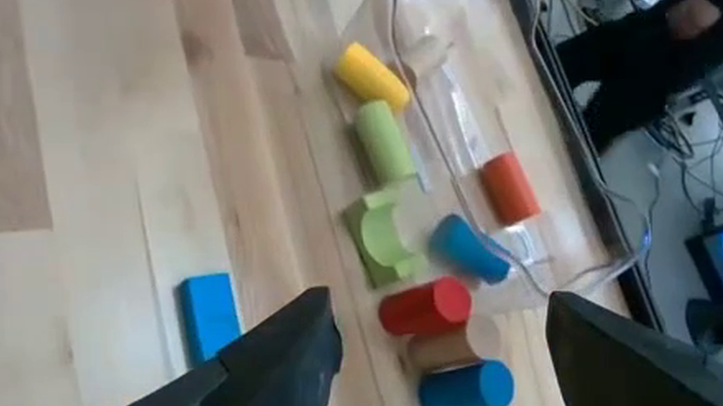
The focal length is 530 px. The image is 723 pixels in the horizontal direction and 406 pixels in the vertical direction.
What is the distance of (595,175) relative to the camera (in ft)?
1.83

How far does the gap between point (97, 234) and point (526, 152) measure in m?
0.40

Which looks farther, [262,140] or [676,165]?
[676,165]

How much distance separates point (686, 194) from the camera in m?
2.79

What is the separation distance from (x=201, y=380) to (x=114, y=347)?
233 mm

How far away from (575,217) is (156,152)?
0.41 metres

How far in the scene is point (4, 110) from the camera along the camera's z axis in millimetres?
284

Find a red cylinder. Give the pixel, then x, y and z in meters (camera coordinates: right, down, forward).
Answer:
(423,308), at (0.039, 0.066, 0.330)

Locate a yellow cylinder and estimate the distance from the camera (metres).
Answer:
(368,76), 0.402 metres

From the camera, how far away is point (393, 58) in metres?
0.47

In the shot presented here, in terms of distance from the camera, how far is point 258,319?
316 mm

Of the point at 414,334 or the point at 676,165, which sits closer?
the point at 414,334

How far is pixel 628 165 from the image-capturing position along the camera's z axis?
260.1 cm

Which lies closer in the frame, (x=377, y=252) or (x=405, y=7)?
(x=377, y=252)

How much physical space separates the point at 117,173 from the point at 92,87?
0.05 meters

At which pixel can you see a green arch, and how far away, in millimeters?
(382, 234), 372 millimeters

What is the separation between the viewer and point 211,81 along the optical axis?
35.9 cm

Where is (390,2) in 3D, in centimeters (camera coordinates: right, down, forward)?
(2.8, -18.7, 49.9)

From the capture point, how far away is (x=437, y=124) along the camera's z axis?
0.47m

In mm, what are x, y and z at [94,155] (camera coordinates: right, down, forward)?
(-146, -26, 300)
